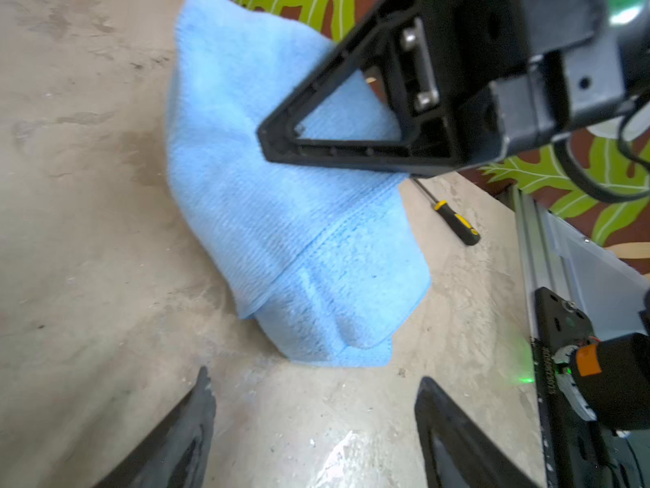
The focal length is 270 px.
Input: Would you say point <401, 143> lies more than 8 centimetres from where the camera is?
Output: Yes
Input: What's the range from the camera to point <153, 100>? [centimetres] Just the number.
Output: 25.6
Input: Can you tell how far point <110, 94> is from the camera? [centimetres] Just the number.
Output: 23.9
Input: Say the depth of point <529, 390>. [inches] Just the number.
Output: 9.8
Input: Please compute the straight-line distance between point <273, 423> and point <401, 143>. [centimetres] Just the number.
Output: 15.5
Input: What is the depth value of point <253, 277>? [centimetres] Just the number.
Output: 12.1
